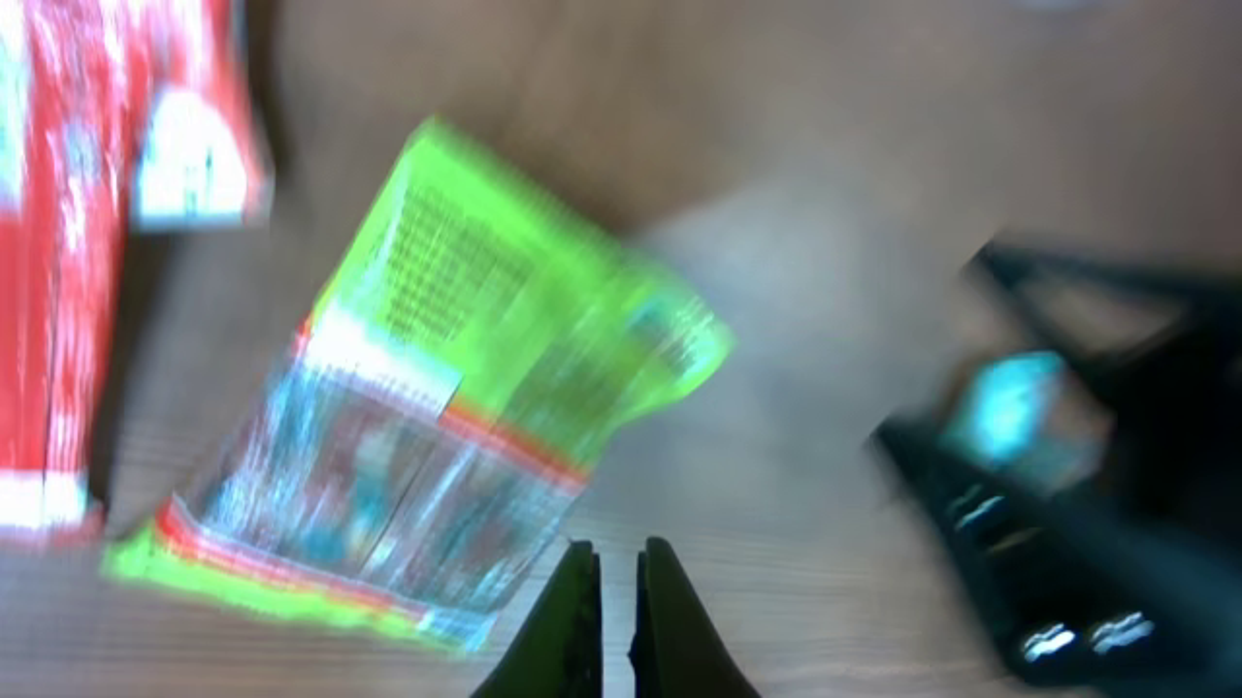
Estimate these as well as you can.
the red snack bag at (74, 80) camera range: 13.6 centimetres
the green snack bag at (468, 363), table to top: 2.3 centimetres
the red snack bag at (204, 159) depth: 15.4 centimetres
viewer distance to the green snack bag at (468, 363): 21.8 centimetres
